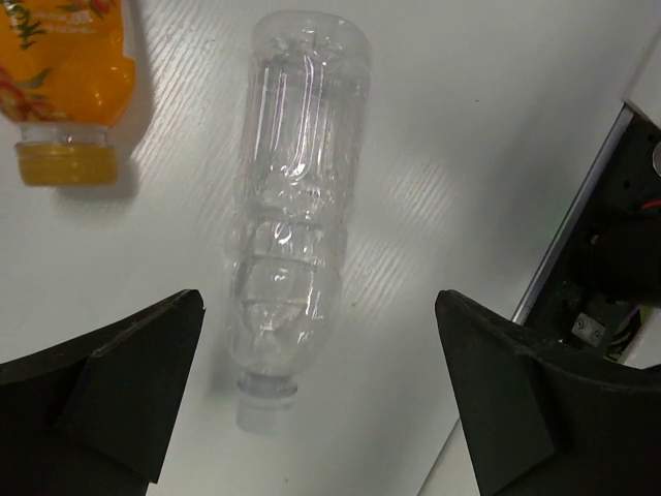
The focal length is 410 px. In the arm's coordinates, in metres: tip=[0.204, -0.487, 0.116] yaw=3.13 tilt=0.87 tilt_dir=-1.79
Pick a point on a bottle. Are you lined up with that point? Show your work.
Bottle: pixel (311, 56)
Where the gripper would land if lowered vertically: (284, 273)
Gap right in the picture: about 0.017 m
Gap up in the picture: about 0.129 m
Picture right, in the arm's axes = (cos(yaw), sin(yaw)) = (cos(3.13), sin(3.13)) = (-1.000, 0.012)
Picture up, in the arm's axes = (-sin(yaw), cos(yaw)) = (-0.012, -1.000)
Move = gap right * picture right + gap up * picture up = 0.017 * (-1.000, 0.012) + 0.129 * (-0.012, -1.000) = (-0.019, -0.129) m
Goal = tip + move = (0.204, -0.487) + (-0.019, -0.129) = (0.185, -0.616) m
Length of the move = sqrt((-0.019)^2 + (-0.129)^2) = 0.130 m
Lined up (within 0.02 m)? 0.130 >= 0.02, so no
